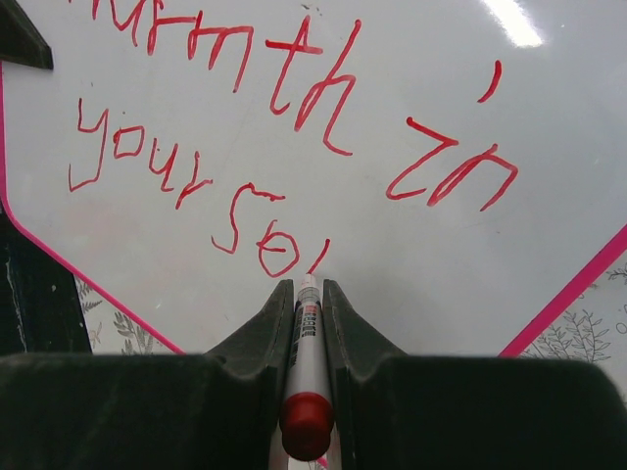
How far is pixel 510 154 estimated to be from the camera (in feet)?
0.48

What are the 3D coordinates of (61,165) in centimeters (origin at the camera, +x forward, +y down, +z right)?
(25.2, -4.9, -16.7)

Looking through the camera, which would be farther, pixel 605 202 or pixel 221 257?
pixel 221 257

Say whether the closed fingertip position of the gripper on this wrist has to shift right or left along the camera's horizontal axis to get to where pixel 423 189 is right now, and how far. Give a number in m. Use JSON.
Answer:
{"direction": "right", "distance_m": 0.048}

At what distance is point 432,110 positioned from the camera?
0.498 feet

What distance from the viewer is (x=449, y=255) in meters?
0.17

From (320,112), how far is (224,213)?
77 millimetres

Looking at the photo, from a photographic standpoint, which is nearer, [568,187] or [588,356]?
[568,187]

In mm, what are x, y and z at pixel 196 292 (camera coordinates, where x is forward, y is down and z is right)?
(239, 33, -73)

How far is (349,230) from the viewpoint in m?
0.18

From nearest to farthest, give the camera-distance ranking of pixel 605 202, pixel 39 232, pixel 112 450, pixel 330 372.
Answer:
pixel 112 450
pixel 330 372
pixel 605 202
pixel 39 232

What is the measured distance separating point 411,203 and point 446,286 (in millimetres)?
41

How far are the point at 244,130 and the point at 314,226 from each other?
0.06 m

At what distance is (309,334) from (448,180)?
93mm

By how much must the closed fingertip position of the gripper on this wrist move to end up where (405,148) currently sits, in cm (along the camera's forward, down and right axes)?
(1.2, -5.7, 4.0)

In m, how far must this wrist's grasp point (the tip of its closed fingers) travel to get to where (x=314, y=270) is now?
0.05

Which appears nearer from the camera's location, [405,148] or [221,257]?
[405,148]

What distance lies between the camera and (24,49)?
0.22 metres

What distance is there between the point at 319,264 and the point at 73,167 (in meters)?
0.18

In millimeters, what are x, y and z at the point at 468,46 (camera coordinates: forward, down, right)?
(140, -71, 57)

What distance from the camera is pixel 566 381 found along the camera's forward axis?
33 millimetres

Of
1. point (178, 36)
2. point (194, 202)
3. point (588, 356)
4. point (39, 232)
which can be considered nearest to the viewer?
point (178, 36)

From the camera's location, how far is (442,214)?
164 mm

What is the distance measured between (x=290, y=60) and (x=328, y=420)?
0.15m

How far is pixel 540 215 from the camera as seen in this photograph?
0.490 ft

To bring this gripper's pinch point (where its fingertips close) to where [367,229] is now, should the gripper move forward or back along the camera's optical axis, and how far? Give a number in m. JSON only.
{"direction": "forward", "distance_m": 0.030}

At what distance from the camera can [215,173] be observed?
20.4cm
